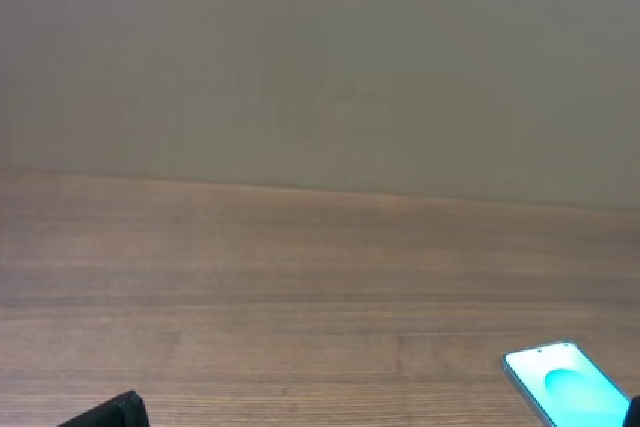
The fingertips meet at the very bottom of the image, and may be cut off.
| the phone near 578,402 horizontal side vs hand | Right |
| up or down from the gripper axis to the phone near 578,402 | Down |
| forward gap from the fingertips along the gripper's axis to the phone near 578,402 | 189 mm |
